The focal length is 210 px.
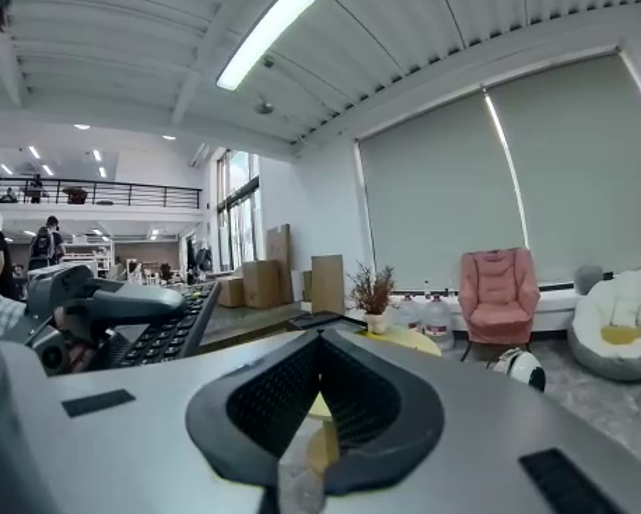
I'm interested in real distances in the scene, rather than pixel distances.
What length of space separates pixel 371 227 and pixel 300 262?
1.290 metres

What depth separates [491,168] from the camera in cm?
162.0

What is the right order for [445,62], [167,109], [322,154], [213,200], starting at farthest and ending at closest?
[213,200]
[322,154]
[167,109]
[445,62]

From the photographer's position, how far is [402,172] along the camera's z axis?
227.1 cm

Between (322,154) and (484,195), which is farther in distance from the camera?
(322,154)

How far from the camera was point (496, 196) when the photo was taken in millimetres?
1640

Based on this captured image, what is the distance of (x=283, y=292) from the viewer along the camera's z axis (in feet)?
10.991

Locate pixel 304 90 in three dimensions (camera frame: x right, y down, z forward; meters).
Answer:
(-0.190, -1.908, 2.015)

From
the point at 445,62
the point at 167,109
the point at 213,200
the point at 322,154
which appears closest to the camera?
the point at 445,62

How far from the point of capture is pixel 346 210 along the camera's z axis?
2695mm

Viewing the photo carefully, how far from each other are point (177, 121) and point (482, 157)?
3.405 m

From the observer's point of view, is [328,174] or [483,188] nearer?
[483,188]

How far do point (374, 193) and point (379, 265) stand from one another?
0.907 meters

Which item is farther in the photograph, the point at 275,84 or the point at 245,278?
the point at 245,278

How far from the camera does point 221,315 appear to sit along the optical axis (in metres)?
2.767

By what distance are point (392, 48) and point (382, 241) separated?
2134mm

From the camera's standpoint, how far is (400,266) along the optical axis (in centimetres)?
242.8

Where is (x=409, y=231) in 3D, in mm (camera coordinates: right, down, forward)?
(1019, -276, 2316)

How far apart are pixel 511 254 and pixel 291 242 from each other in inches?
114.40

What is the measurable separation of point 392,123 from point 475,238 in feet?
5.436

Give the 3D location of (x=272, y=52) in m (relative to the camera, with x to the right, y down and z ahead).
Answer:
(-0.454, -1.861, 1.417)

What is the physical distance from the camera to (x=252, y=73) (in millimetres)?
1648

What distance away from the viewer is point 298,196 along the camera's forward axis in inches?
128.24
